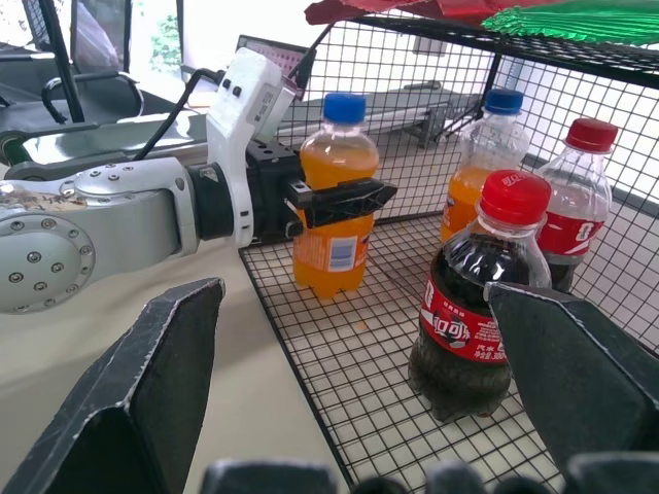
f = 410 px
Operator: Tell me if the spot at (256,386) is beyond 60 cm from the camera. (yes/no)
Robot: no
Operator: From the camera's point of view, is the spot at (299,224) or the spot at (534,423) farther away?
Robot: spot at (299,224)
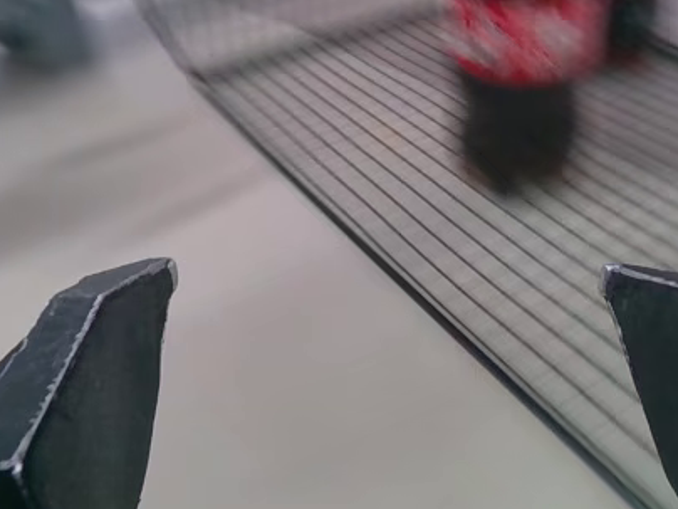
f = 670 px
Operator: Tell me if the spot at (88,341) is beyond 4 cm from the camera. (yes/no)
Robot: yes
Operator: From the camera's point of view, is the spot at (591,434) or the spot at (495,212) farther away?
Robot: spot at (495,212)
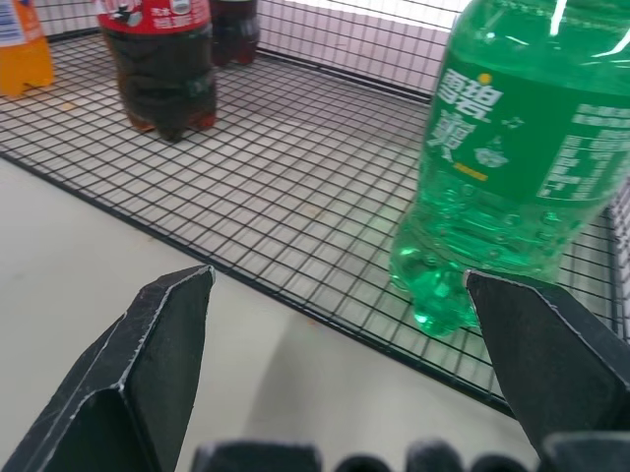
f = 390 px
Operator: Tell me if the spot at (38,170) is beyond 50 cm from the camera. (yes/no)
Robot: no
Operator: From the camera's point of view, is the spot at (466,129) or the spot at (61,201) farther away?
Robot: spot at (61,201)
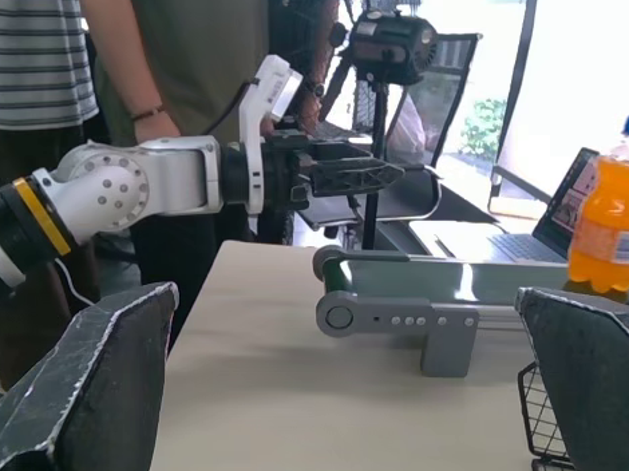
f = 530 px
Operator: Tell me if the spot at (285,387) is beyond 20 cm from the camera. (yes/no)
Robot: yes
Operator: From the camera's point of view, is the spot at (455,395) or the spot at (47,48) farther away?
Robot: spot at (47,48)
